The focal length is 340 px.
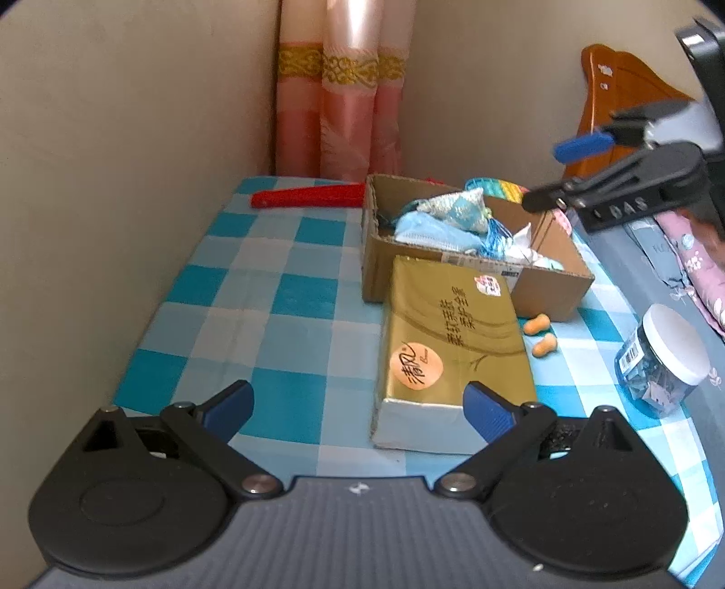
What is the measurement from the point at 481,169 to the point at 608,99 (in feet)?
1.885

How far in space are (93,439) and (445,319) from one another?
197 mm

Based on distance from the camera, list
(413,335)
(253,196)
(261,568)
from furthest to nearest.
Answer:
1. (253,196)
2. (413,335)
3. (261,568)

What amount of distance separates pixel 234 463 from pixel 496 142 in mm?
1253

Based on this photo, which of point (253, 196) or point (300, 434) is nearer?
point (300, 434)

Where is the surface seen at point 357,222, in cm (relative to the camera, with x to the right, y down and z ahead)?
(-0.1, -10.4, 41.4)

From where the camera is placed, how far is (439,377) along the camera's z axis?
7.07 inches

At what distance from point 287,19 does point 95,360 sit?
0.585m

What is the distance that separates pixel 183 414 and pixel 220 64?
0.394m

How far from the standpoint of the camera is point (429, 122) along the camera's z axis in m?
1.003

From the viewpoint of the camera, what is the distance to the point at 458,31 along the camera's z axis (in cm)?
76.9

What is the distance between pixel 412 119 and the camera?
1002mm

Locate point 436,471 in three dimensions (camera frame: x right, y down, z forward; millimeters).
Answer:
(50, 108, 197)

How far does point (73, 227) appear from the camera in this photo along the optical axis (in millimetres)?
149

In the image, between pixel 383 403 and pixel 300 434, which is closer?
pixel 383 403

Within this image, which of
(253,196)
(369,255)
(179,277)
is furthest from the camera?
(253,196)

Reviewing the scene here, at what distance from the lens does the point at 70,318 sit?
155 millimetres

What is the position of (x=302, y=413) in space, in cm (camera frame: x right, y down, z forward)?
(-3.8, 7.4, 22.1)

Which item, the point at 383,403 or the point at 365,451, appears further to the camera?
the point at 365,451

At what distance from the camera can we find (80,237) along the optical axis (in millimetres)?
158

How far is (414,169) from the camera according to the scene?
44.23 inches

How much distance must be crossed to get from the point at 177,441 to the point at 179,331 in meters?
0.214

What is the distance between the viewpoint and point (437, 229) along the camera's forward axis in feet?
0.969
